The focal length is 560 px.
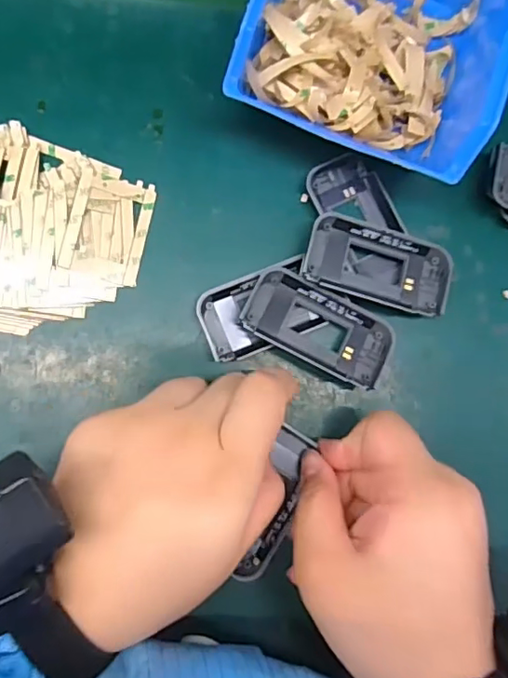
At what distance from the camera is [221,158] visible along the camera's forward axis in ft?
0.970

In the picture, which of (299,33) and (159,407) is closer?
(159,407)

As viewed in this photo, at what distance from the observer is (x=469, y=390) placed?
1.026ft

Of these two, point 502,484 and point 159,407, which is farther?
point 502,484

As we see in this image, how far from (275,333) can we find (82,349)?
0.322 ft

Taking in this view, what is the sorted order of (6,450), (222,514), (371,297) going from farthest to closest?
(371,297) > (6,450) > (222,514)

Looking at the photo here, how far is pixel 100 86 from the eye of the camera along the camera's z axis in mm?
286

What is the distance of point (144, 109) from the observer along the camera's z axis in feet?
0.953

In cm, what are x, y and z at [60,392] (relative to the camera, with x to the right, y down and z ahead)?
(-9.7, 2.6, 27.2)

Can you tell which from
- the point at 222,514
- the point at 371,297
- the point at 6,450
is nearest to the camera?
the point at 222,514

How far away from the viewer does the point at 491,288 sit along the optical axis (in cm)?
31.5

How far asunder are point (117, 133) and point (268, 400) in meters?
0.165

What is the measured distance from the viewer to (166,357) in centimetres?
28.3

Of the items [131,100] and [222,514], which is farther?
[131,100]

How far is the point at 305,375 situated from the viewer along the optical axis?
0.295 m

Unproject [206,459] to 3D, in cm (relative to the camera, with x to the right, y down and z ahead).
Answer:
(-1.9, 4.7, 21.9)

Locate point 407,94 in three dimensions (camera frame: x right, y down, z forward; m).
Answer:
(0.081, -0.131, 0.303)

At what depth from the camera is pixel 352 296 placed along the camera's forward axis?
29.1cm

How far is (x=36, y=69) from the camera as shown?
0.280 m

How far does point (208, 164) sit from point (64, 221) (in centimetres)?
8.2

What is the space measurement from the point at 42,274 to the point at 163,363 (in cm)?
7.4

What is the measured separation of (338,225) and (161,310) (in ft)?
0.330

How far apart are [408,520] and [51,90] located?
26.6 centimetres
